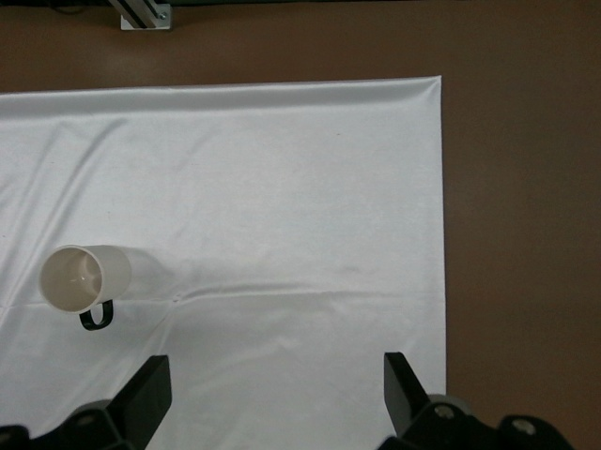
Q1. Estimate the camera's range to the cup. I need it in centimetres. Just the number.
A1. 55.5

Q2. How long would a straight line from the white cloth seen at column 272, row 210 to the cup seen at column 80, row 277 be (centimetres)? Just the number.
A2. 31.4

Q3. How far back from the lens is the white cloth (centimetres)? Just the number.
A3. 57.0

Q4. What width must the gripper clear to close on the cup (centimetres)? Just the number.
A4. 10.6

